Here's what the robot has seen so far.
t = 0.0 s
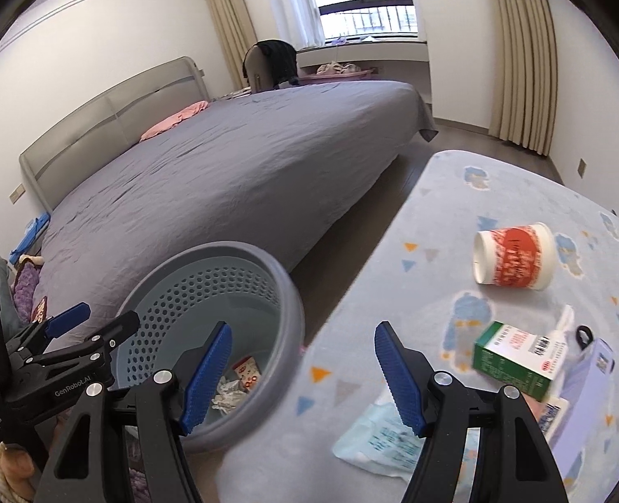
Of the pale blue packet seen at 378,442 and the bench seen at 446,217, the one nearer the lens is the pale blue packet.
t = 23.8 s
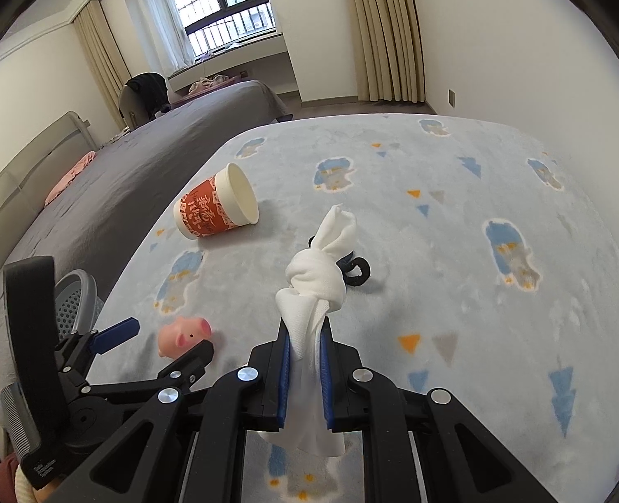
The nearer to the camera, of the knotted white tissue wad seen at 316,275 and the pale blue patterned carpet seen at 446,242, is the knotted white tissue wad.
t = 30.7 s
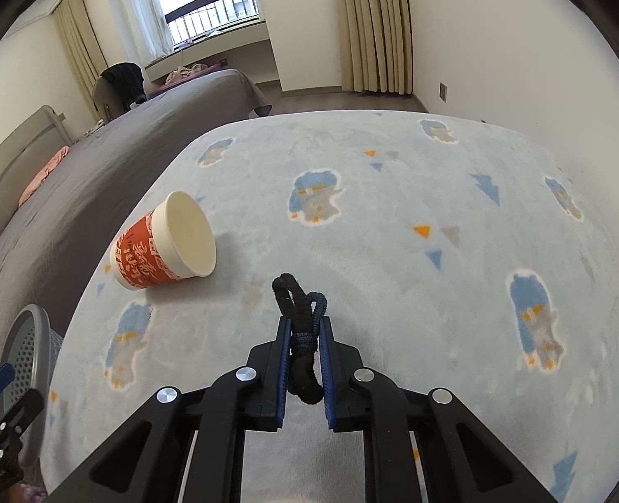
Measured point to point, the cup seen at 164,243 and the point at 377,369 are 16.4 cm apart.
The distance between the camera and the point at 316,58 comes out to 156.7 cm.
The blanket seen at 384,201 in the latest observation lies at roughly 22.9 cm from the camera.
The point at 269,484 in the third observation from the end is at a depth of 13.0 cm.
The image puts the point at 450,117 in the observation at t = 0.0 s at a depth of 169.5 cm.
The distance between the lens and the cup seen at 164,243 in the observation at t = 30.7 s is 15.6 cm.
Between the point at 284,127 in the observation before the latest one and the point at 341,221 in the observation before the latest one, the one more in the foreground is the point at 341,221 in the observation before the latest one.
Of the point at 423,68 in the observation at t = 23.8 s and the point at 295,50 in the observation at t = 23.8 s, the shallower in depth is the point at 423,68 in the observation at t = 23.8 s.
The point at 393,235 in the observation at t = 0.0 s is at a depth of 29.8 cm.
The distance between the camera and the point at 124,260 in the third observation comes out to 16.4 cm.
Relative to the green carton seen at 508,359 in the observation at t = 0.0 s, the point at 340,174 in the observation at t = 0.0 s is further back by 56.4 cm.
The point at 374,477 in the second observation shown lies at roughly 3.8 cm from the camera.
